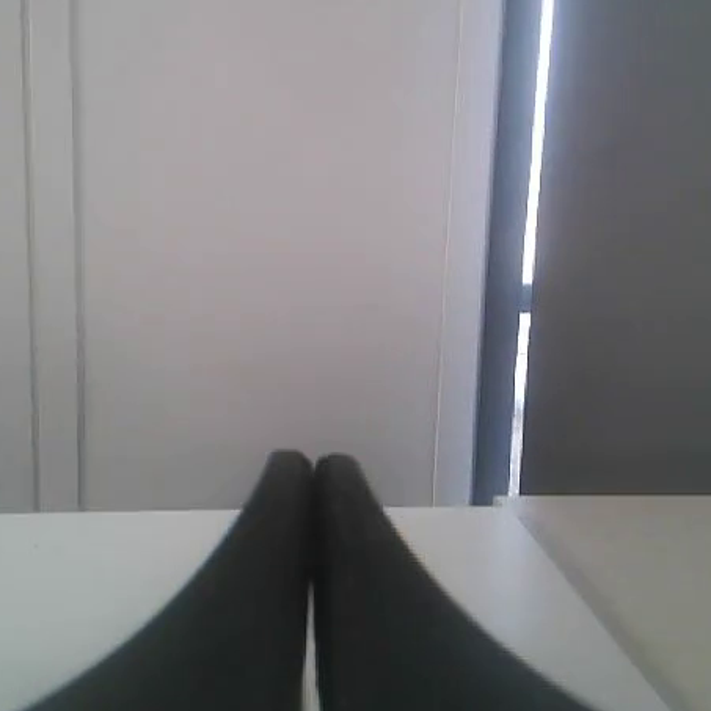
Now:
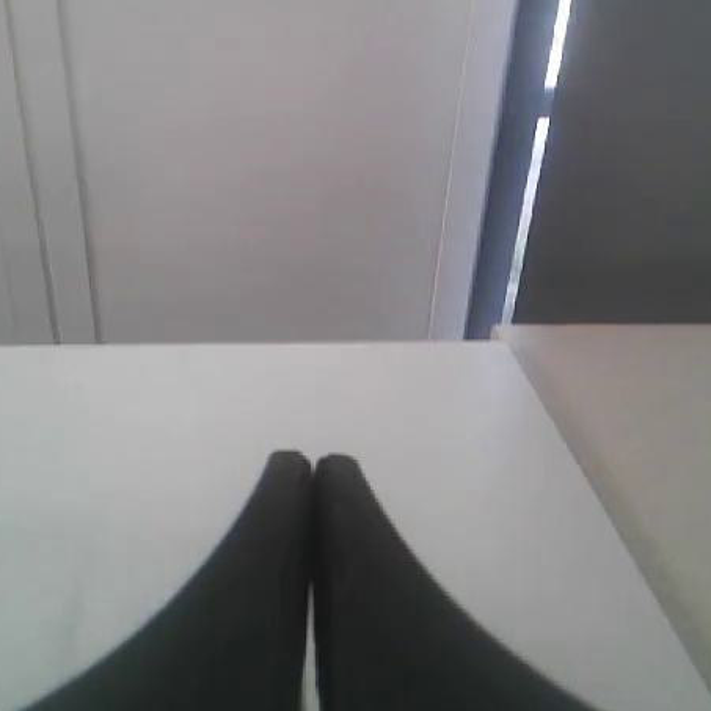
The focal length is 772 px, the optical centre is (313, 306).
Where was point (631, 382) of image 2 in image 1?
[644, 546]
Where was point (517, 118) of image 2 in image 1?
[500, 314]
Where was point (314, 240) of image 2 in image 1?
[310, 434]
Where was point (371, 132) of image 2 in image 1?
[363, 327]
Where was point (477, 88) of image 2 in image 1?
[461, 286]
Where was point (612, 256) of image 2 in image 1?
[610, 449]
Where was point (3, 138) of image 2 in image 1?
[13, 336]
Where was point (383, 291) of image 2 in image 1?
[382, 488]
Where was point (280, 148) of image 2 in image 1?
[277, 342]
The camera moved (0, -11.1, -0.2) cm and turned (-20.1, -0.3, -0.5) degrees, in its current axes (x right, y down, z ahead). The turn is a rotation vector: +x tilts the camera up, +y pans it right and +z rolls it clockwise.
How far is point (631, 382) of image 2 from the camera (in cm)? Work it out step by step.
Match in image 1: (644, 546)
Lens distortion: small
With the camera's turn undone = (644, 546) rotated by (20.1, 0.3, 0.5) degrees = (633, 271)
Shift in y = 271 - 382 = -111 px
Pixels from centre = 271 - 306 = -35 px
Depth = (focal length * move down - pixels from centre * move ahead) / shift = (772 * (-11.1) - (-35) * (-0.2)) / (-111) = (-8569.2 - 7) / (-111) = -8576.2 / (-111) = 77.3 cm
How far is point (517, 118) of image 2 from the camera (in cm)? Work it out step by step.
Match in image 1: (500, 314)
Lens distortion: small
With the camera's turn undone = (500, 314) rotated by (20.1, 0.3, 0.5) degrees = (517, 34)
Shift in y = 34 - 118 = -84 px
Pixels from centre = 34 - 306 = -272 px
Depth = (focal length * move down - pixels from centre * move ahead) / shift = (772 * (-11.1) - (-272) * (-0.2)) / (-84) = (-8569.2 - 54.4) / (-84) = -8623.6 / (-84) = 102.7 cm
